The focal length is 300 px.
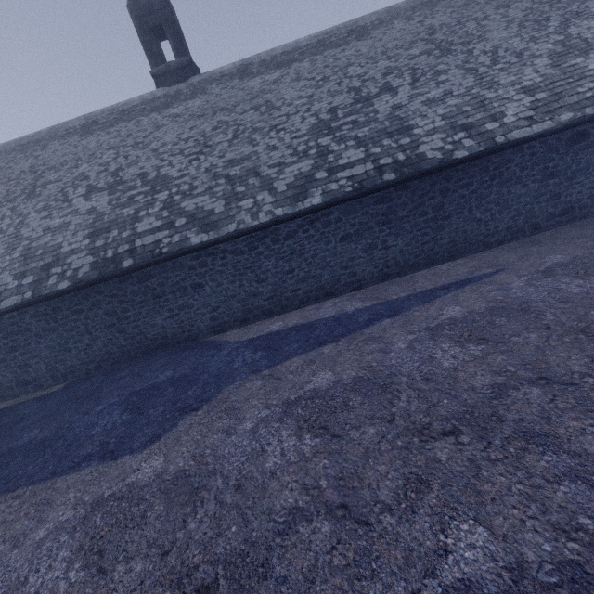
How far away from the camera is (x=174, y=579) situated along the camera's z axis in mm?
3297

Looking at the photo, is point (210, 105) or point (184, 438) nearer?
point (184, 438)

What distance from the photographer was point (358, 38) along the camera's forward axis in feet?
39.6

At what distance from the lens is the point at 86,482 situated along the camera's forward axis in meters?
5.16

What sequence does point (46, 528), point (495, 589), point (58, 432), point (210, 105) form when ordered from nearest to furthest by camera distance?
point (495, 589)
point (46, 528)
point (58, 432)
point (210, 105)

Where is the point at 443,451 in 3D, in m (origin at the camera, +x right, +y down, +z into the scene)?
(1.82, 1.93, 3.71)

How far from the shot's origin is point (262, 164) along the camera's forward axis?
9609 mm

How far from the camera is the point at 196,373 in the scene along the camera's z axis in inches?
300

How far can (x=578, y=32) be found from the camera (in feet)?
31.3

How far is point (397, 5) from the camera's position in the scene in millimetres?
12312

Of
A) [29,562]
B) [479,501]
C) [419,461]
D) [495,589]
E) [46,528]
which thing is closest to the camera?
[495,589]

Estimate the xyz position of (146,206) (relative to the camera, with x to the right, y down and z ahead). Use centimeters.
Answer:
(-489, -293, 963)

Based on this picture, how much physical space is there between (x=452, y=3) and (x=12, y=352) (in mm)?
20476

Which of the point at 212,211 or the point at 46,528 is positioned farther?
the point at 212,211

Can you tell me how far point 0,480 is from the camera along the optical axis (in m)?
5.98

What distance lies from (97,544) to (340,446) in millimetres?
3506

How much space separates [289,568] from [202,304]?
731 cm

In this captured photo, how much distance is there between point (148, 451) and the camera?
541 centimetres

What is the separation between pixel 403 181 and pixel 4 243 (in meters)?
13.1

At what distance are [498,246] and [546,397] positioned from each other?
6716mm

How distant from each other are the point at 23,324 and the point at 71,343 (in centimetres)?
142

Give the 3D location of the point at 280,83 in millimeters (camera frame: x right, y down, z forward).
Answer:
(-640, -8436, 11711)

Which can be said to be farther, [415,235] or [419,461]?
[415,235]
